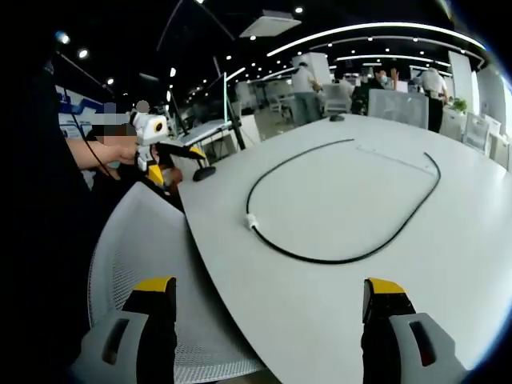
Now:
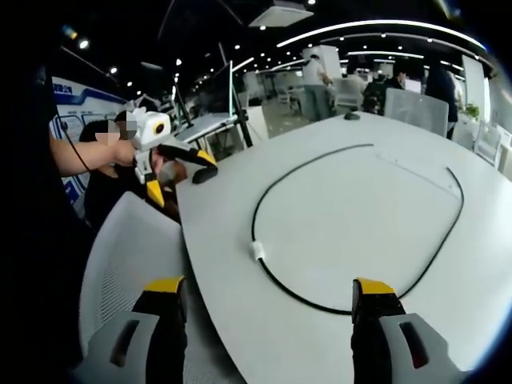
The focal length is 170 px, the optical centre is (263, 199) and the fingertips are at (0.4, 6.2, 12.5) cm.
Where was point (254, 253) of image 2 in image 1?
[248, 223]
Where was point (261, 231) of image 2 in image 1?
[255, 209]
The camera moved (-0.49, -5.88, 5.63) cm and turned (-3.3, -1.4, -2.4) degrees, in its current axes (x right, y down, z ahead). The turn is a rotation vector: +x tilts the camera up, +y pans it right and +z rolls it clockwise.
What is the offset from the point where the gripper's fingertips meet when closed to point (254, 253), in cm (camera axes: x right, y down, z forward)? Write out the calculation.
In image 1: (248, 223)
Lens distortion: small
With the camera's turn undone = (248, 223) rotated by (3.3, 1.4, 2.4) degrees = (251, 212)
Disparity in y = 212 - 253 = -41 px
Pixels from centre = 212 - 199 = 13 px
Depth = (focal length * move down - pixels from centre * move ahead) / disparity = (170 * (-5.88) - 13 * 5.63) / (-41) = (-999.6 - 73.19) / (-41) = -1072.79 / (-41) = 26.2 cm
Right of the camera: about -1.5 cm
Down from the camera: about 8.7 cm
From the fingertips = (right, down, depth) - fingertips = (-1.5, 8.7, 26.2) - (0.4, 6.2, 12.5) = (-1.9, 2.5, 13.7) cm
Between the fingers? no
